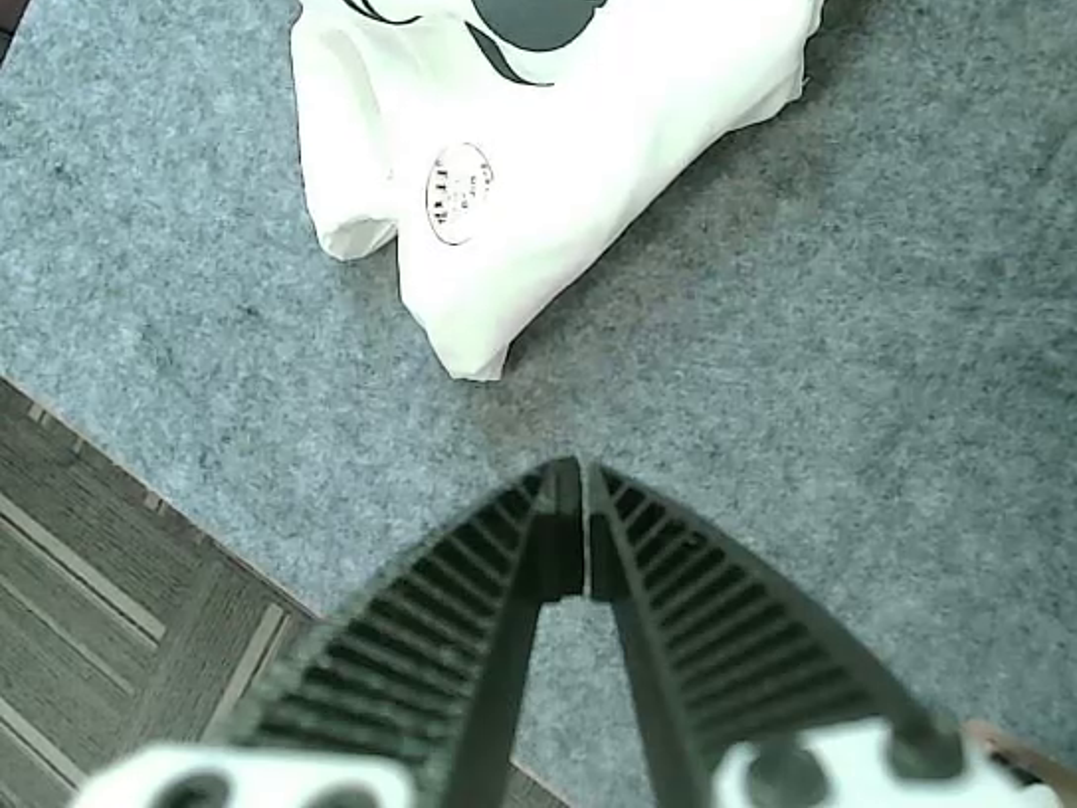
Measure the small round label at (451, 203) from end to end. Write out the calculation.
Physical size ≈ 2.5 cm
Edge pixels: (439, 238), (473, 147)
Size in the image = √((473 − 439)² + (238 − 147)²) = 97 px
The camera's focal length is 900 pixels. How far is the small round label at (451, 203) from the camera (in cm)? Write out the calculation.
Distance = focal length × physical size ÷ size in the image = 900 × 2.5 ÷ 97 = 23.2 cm
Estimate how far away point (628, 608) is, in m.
0.103
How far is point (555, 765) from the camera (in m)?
0.235
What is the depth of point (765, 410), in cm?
22.7
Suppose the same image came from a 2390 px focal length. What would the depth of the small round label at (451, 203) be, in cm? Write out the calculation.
Distance = focal length × physical size ÷ size in the image = 2390 × 2.5 ÷ 97 = 61.6 cm
